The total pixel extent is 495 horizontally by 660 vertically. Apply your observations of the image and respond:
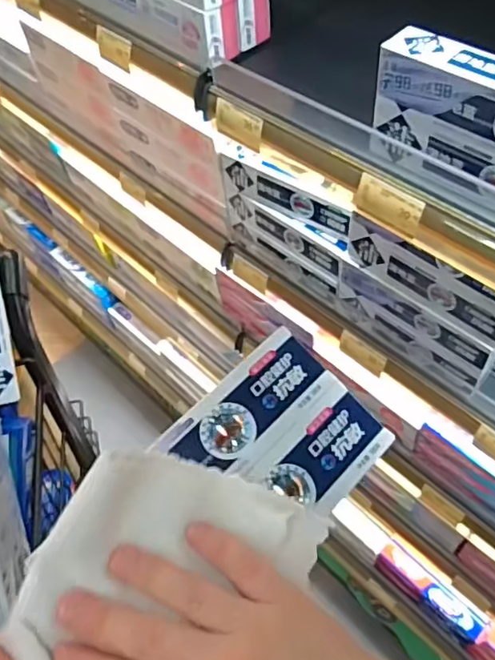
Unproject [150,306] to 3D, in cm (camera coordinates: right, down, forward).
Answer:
(-23.2, -6.0, 137.6)

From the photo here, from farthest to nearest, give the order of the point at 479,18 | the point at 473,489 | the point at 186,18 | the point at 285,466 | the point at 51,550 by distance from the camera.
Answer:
the point at 473,489
the point at 479,18
the point at 186,18
the point at 285,466
the point at 51,550

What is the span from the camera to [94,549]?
0.952 ft

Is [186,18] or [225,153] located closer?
[186,18]

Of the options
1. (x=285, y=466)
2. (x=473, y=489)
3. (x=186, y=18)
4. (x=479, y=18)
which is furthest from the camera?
(x=473, y=489)

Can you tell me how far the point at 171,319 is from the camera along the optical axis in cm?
130.8

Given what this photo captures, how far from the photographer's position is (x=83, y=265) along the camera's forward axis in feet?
4.98

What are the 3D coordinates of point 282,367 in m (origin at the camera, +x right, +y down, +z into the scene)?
(0.022, 0.022, 0.347)

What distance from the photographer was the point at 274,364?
0.35m

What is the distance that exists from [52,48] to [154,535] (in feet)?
2.70

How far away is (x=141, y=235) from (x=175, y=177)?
0.30 meters

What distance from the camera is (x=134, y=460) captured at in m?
0.29

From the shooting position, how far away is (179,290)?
43.22 inches

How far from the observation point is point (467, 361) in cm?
58.5

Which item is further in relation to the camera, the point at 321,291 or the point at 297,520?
the point at 321,291

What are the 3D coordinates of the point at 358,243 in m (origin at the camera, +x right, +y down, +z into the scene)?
(0.121, -0.094, 0.598)

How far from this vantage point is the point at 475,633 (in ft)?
3.48

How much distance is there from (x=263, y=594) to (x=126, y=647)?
6.5 cm

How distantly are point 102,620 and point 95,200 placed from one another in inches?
40.67

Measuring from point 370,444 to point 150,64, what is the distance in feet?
1.72

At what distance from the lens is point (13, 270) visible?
26.77 inches

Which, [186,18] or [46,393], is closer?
[186,18]

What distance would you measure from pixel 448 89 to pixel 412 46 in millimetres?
46
